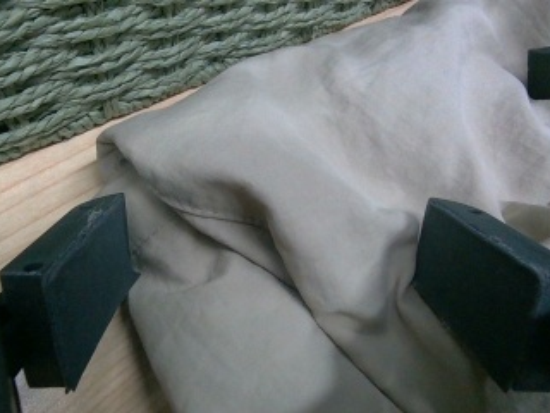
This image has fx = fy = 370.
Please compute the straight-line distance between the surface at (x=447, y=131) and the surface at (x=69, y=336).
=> 11.0 centimetres
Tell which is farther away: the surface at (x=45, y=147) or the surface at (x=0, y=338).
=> the surface at (x=45, y=147)
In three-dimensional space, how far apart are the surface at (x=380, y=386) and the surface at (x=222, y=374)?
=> 3.4 centimetres
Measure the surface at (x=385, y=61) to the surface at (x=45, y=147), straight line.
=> 11.0 centimetres
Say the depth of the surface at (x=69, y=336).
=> 6.4 centimetres
